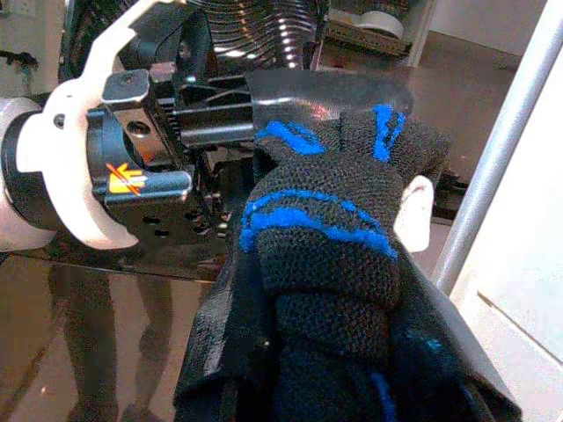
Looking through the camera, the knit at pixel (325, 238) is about 6.0 cm away.
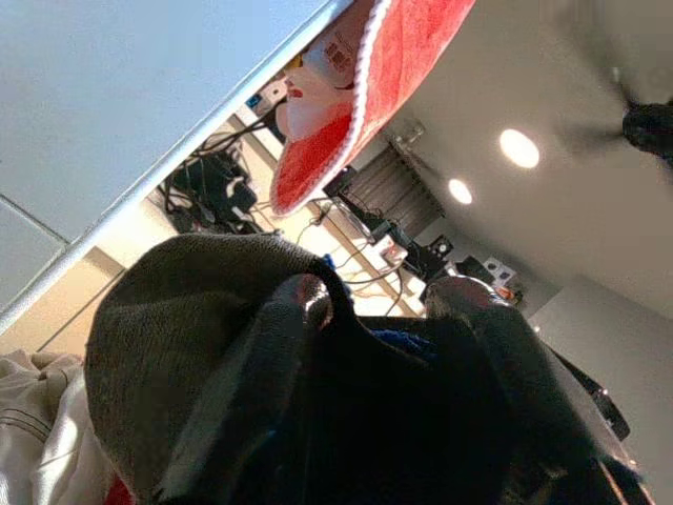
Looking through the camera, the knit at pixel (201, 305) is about 10.1 cm away.
